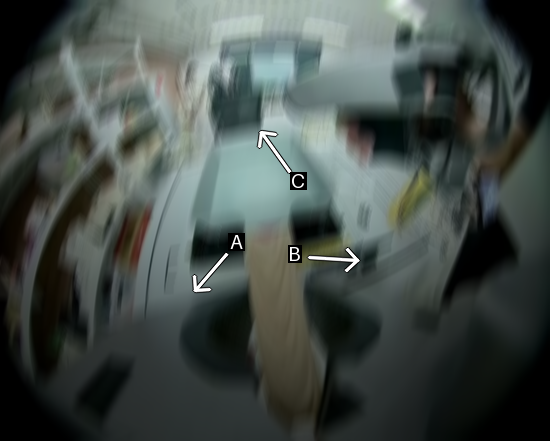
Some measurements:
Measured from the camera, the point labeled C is 23 centimetres away.
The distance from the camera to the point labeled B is 16 centimetres.
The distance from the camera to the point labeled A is 21 centimetres.
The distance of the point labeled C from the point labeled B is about 28 centimetres.
